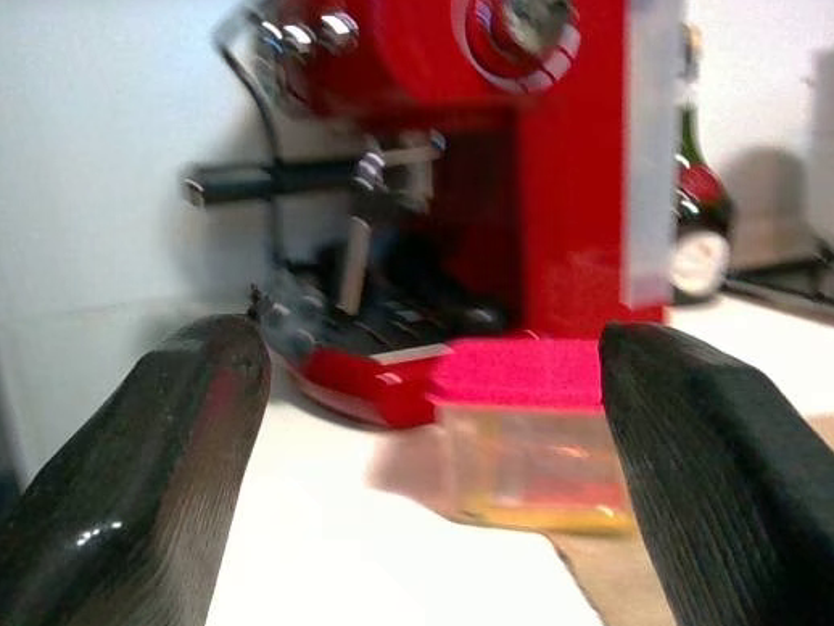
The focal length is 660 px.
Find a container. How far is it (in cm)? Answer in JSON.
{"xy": [533, 428], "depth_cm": 27.4}
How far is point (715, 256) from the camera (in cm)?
58.2
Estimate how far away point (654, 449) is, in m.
0.081
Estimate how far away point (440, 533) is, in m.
0.294
